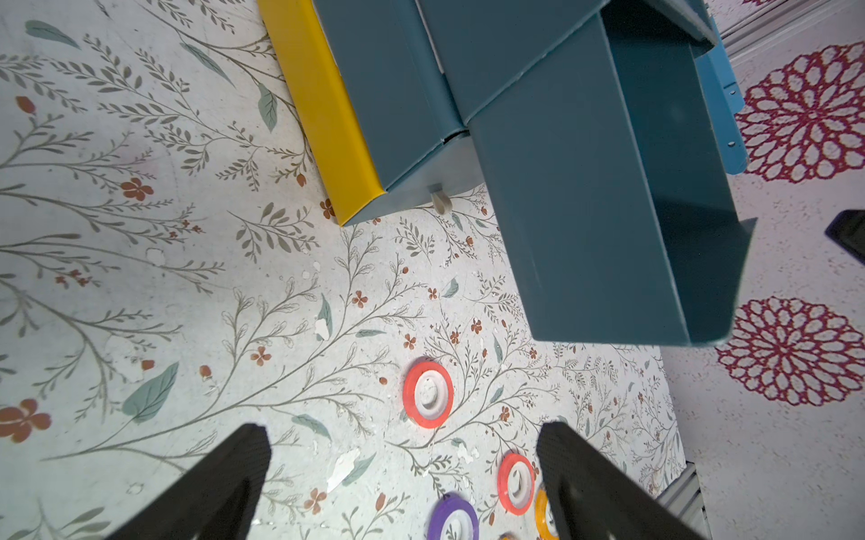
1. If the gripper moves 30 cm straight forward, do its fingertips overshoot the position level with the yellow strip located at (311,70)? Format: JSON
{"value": true}
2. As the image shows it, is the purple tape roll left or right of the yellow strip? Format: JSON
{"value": "right"}
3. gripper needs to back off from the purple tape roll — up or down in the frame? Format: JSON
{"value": "up"}
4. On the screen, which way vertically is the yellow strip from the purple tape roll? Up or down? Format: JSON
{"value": "up"}
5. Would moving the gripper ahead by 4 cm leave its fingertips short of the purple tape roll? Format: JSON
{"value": true}
